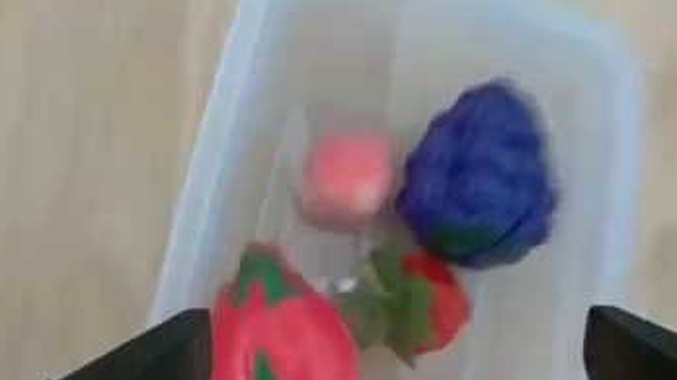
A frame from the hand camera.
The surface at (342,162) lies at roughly 20 cm from the camera.
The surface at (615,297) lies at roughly 23 cm from the camera.
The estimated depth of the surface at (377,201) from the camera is 20 cm.
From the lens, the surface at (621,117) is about 25 cm away.
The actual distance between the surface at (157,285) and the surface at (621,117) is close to 18 cm.
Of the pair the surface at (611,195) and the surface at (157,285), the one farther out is the surface at (611,195).
